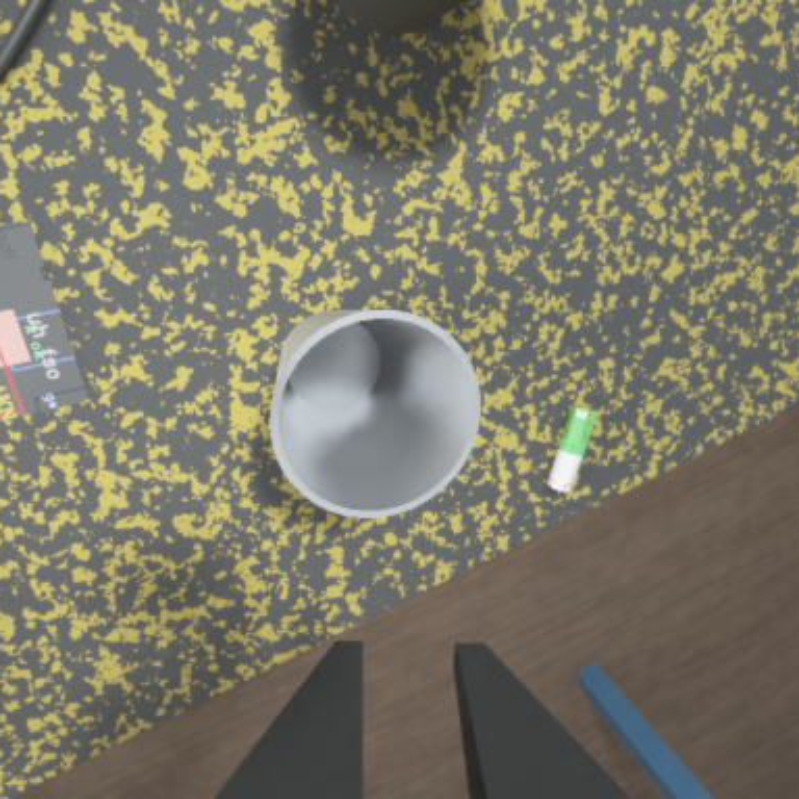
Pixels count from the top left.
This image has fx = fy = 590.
In the camera picture, the jaws need to travel toward the surface at column 86, row 718 by going down.
To be level with the surface at column 86, row 718, the gripper must still advance 12.8 cm.
Right now, the cup at pixel column 373, row 410 is 18.7 cm from the gripper tips.
The battery lies ahead of the gripper tips, along the gripper axis, by 20.9 cm.
Measured sideways from the fingers, the position of the battery is 11.0 cm to the right.
You point straight at the surface at column 379, row 286 after moving 0.2 cm to the left and 0.7 cm up.
The surface at column 406, row 435 lies roughly 15.1 cm from the fingertips.
The fingertips would draw level with the surface at column 379, row 286 after a forward move of 21.7 cm.
